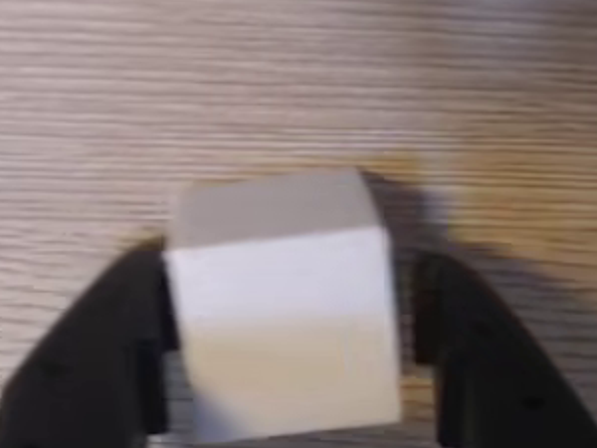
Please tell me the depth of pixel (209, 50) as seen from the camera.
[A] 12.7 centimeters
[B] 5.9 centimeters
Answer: [A] 12.7 centimeters
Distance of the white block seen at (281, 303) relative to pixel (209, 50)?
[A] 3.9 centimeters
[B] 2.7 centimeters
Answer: [A] 3.9 centimeters
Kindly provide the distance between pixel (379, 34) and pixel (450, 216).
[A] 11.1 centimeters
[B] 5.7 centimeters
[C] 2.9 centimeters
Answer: [C] 2.9 centimeters
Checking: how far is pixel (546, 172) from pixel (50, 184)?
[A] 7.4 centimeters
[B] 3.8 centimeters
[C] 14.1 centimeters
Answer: [A] 7.4 centimeters
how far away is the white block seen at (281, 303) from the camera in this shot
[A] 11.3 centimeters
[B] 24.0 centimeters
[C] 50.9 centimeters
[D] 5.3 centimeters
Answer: [A] 11.3 centimeters
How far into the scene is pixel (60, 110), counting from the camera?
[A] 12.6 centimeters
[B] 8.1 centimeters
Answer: [A] 12.6 centimeters
